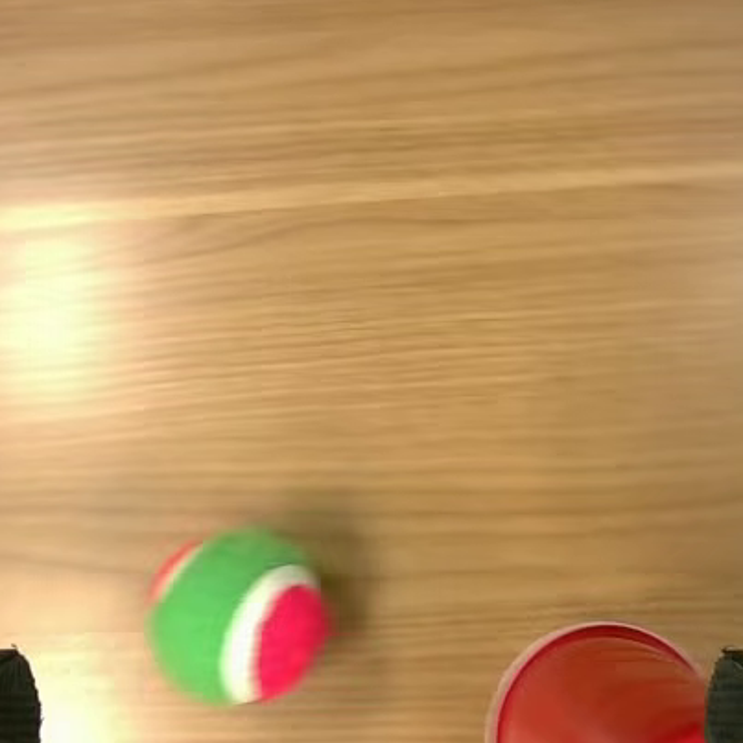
Before the grasp: does the ball at (238, 627) fit within a 6 in grip aperture? Return a boolean.
Answer: True
